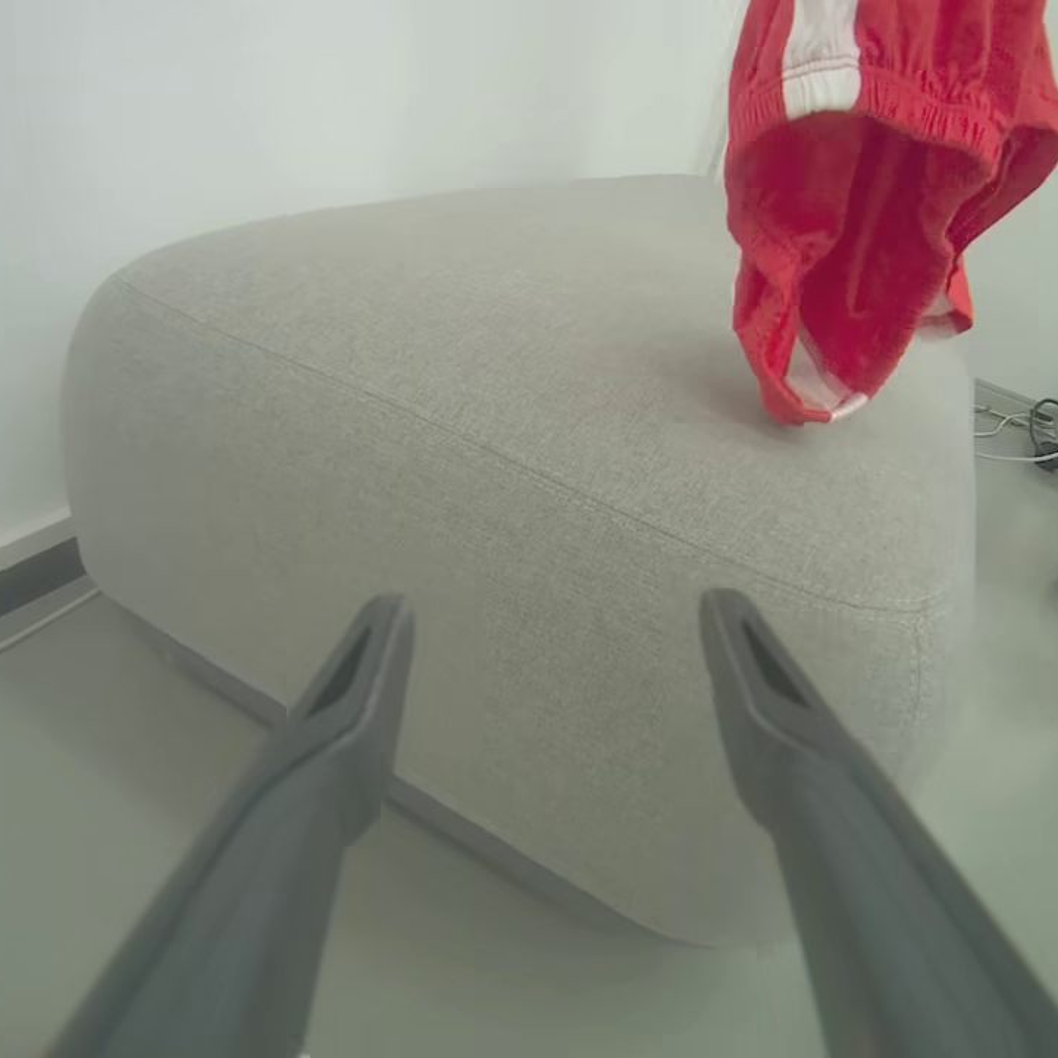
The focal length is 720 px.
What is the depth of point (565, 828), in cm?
39.0
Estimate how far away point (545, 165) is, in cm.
106.1
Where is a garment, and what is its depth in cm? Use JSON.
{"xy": [898, 108], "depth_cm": 24.6}
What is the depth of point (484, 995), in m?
0.46
